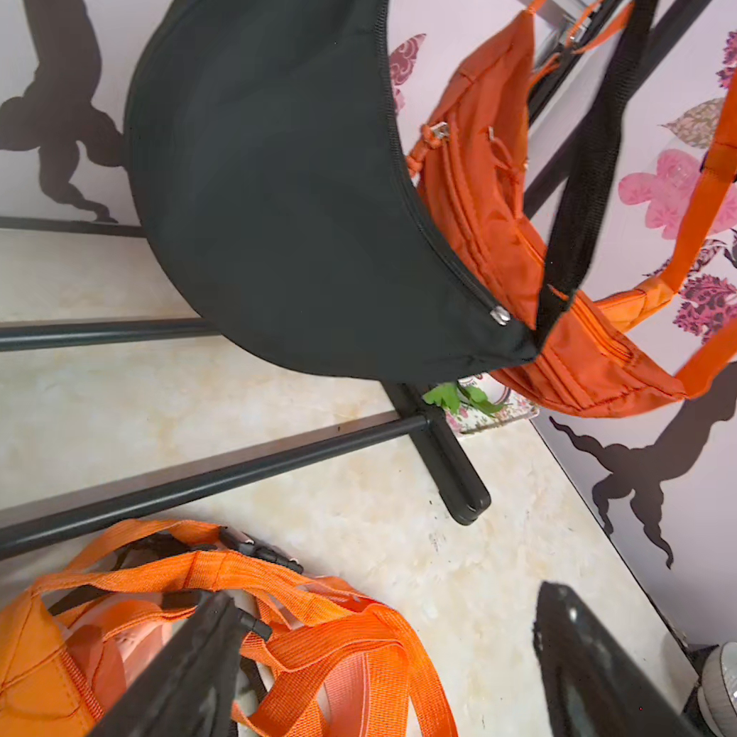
If I want the fingers aimed exactly at the orange bag located at (5, 704), how do I shift them without going forward? No need to be exact. Say it as you would aloud.
Answer: left by sixteen centimetres, then down by thirteen centimetres
How far forward along the tool axis does the orange bag located at (5, 704) sit relative to the gripper's fingertips? No need to be exact. Say it as you would aloud.
Answer: six centimetres
